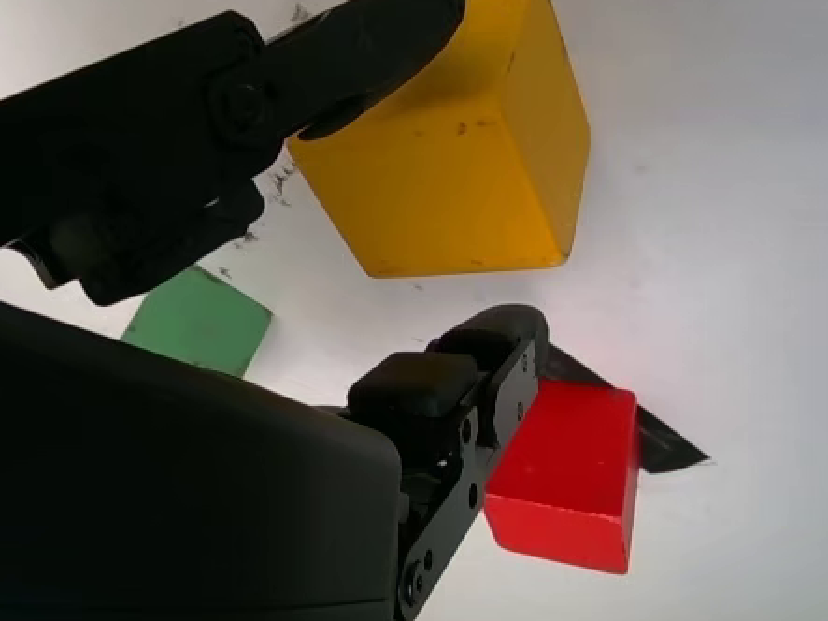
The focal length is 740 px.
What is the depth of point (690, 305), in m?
0.22
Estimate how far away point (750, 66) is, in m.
0.17
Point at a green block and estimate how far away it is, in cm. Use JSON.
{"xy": [195, 320], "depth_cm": 28.6}
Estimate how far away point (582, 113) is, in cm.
18.3
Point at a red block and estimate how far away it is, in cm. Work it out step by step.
Location: (559, 504)
Edges: (553, 559), (575, 386)
Size in pixels = sqrt((575 - 553)**2 + (559 - 386)**2) = 174 px
Real size ~ 6.0 cm
Depth = focal length * real size / size in pixels = 740 * 6.0 / 174 = 25.5 cm
